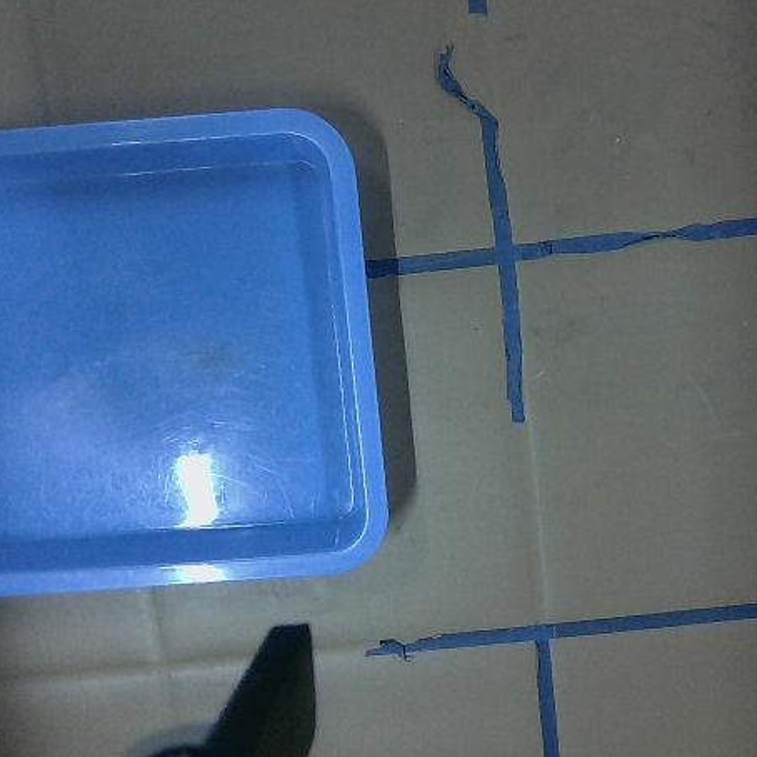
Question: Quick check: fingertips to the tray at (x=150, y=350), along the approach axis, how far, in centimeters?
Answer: That'd be 30.9 cm.

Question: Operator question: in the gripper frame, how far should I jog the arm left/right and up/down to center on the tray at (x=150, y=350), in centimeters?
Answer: You'd move 21.4 cm to the left and 2.8 cm up.

